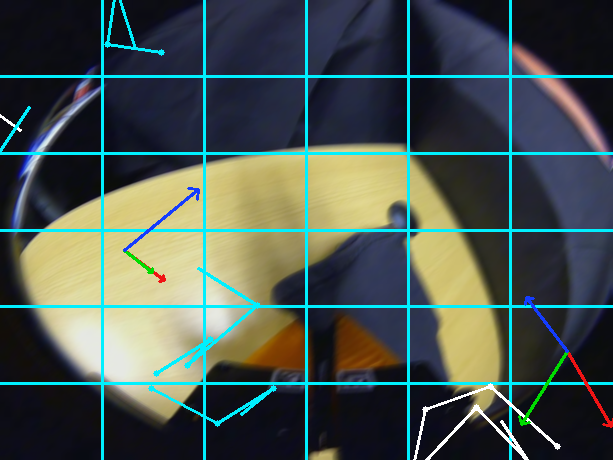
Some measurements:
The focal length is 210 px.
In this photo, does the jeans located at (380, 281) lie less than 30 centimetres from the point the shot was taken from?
yep
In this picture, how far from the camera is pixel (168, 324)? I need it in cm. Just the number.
12.7
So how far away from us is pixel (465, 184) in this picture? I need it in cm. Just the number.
25.1
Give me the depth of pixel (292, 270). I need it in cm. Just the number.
18.3
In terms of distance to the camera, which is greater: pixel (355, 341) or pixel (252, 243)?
pixel (252, 243)
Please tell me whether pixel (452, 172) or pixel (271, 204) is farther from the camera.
pixel (452, 172)
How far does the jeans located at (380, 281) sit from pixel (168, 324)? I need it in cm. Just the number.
21.4
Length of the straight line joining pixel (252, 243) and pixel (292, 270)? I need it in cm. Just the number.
4.6
